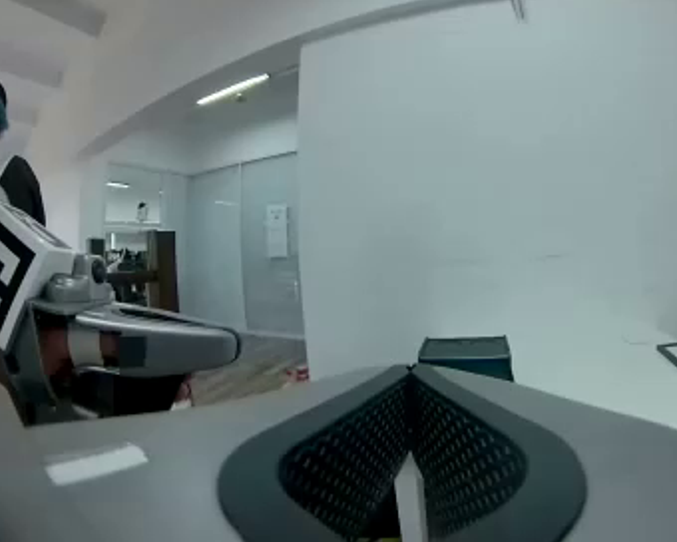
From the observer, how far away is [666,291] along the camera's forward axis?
2.099 feet

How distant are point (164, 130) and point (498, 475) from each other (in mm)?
5002

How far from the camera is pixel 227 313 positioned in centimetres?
418.7

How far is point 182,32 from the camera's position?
5.316 feet

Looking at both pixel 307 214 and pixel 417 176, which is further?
pixel 307 214

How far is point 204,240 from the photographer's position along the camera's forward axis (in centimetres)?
428.2

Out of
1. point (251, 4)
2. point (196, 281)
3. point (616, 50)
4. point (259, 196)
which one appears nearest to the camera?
point (616, 50)

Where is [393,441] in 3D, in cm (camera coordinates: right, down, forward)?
(1.7, 6.1, 10.2)

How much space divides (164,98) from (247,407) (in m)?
2.29

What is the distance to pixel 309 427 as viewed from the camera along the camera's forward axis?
0.08m

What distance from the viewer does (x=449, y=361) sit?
725 millimetres

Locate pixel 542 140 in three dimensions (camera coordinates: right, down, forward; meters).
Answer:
(0.672, -0.432, 0.792)

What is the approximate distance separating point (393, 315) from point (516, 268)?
484 mm

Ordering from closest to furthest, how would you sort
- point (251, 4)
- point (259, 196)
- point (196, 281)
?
1. point (251, 4)
2. point (259, 196)
3. point (196, 281)

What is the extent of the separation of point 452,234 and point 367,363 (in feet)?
2.01

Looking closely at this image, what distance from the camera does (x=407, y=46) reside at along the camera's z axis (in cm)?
98.1

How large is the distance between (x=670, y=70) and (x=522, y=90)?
0.60 meters

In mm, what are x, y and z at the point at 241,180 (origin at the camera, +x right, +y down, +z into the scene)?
(-1285, -1138, 3856)

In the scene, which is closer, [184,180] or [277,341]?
[277,341]

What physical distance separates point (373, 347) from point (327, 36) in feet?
4.51

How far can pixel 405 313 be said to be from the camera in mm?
1103

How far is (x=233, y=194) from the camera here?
394.2 centimetres
